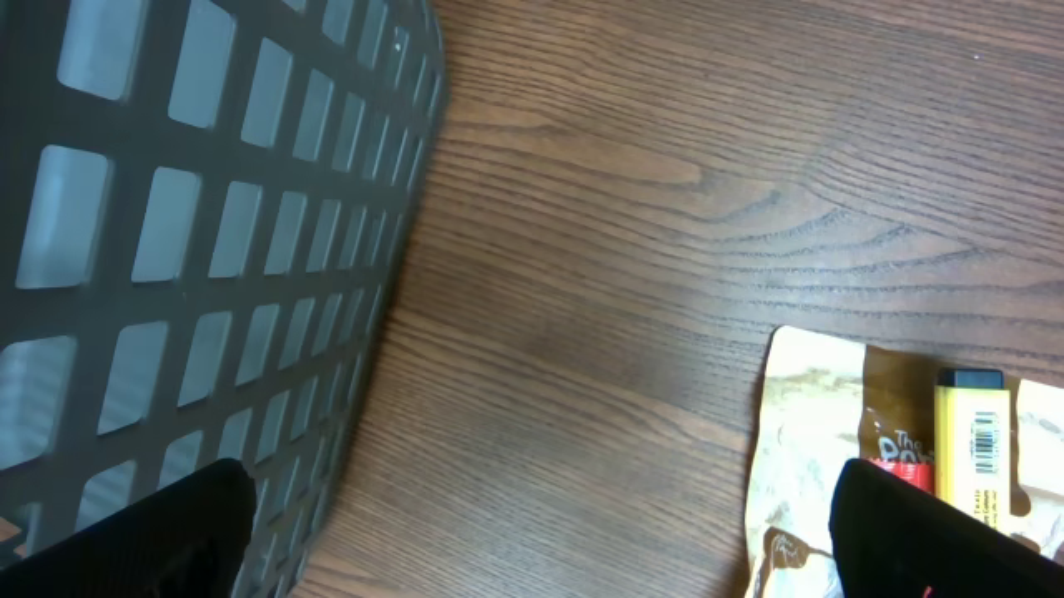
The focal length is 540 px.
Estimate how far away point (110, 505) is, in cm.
12.1
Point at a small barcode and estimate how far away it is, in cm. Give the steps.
Pixel: (985, 424)
Endpoints: (985, 412), (985, 472)
Span in pixels = 472 - 412 = 60 px
Physical span: about 2.5 cm
Distance = focal length * physical span / span in pixels = 540 * 2.5 / 60 = 22.5 cm
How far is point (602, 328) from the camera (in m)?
0.288
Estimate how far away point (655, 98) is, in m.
0.277
